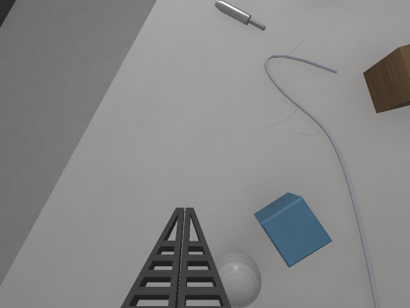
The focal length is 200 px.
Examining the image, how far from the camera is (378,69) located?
0.171m

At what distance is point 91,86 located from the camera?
1.141m

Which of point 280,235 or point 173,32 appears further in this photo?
point 173,32

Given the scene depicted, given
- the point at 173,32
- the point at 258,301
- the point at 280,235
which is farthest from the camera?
the point at 173,32

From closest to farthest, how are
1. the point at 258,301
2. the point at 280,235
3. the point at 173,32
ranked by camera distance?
the point at 280,235 < the point at 258,301 < the point at 173,32

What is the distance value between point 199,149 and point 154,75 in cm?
9.0

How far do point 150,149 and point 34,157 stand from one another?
1.296m

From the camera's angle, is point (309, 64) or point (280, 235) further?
point (309, 64)

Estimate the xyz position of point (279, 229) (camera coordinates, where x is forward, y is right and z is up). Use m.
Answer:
(0.148, 0.054, -0.055)

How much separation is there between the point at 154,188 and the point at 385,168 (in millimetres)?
209

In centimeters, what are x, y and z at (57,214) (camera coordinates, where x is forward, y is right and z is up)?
(20.5, -14.8, -6.1)

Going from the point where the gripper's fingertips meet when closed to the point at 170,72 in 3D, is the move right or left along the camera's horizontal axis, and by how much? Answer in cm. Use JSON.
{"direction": "left", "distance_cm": 2.3}

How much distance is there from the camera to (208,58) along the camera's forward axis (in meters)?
0.204

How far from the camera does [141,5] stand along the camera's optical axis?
3.787 ft

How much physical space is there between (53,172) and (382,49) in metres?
1.374

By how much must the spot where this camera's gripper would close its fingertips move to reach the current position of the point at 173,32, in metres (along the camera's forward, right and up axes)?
(0.096, -0.021, 0.155)

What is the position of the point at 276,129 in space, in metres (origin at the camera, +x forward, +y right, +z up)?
(0.191, 0.067, 0.023)

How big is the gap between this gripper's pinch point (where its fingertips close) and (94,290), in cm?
15.9

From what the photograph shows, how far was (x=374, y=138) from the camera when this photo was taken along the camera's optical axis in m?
0.182

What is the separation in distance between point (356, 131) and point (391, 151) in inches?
1.31

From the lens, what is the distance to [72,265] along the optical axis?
199 mm

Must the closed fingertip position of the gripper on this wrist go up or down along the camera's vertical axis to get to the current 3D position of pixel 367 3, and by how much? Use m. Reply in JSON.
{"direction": "up", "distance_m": 0.172}

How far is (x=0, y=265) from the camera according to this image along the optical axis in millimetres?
1101

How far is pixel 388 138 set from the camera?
18.1 cm

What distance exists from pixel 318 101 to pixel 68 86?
1343 mm

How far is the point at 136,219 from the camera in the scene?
0.197 meters
